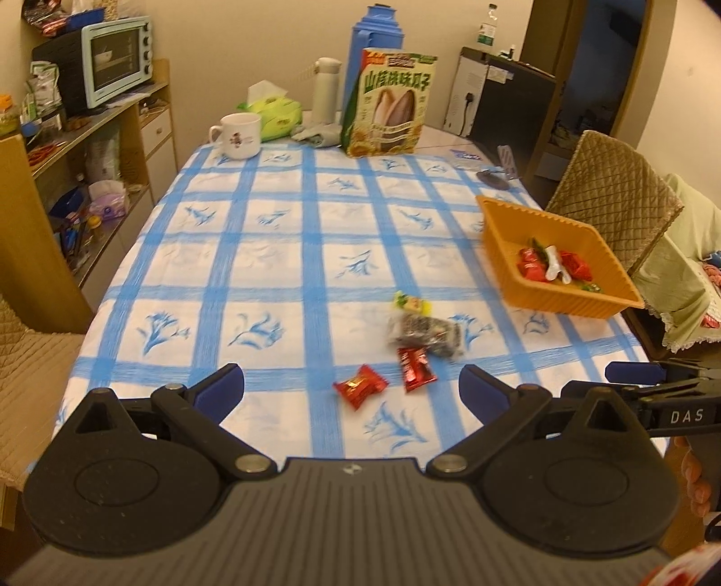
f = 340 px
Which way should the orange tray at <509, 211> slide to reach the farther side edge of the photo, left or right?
left
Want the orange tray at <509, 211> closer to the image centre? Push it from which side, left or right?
right
